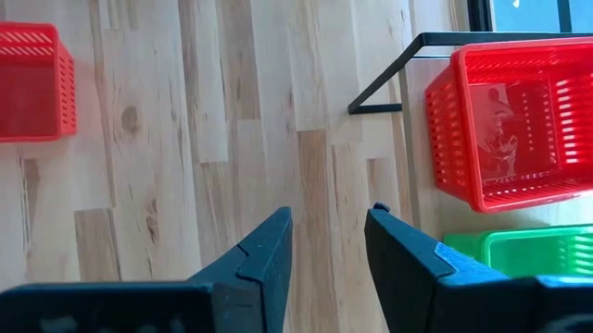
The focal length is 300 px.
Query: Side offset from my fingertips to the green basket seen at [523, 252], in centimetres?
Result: 19.7 centimetres right
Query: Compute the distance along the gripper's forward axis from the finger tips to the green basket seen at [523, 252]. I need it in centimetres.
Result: roughly 13.7 centimetres
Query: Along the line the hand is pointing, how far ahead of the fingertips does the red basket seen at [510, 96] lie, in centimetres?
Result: roughly 18.9 centimetres
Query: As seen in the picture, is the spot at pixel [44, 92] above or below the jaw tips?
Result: above
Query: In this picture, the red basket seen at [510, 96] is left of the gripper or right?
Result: right
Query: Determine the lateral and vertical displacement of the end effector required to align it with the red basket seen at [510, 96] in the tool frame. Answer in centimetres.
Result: 18.4 centimetres right, then 2.0 centimetres up
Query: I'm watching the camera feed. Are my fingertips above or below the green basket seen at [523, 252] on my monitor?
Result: above
